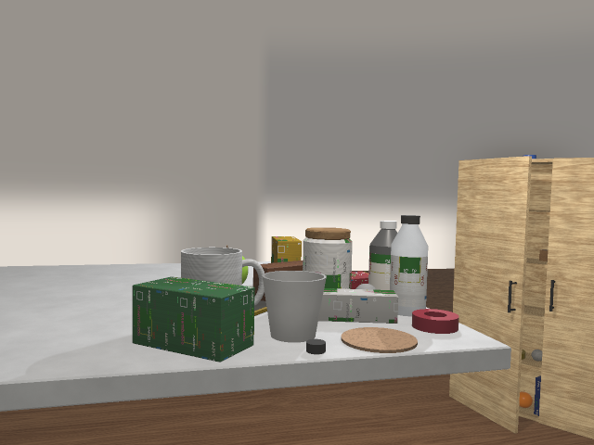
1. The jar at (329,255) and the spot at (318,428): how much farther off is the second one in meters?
1.10
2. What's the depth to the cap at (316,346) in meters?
0.58
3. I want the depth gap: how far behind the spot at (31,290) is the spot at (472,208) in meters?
1.18
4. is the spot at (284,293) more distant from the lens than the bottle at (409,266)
no
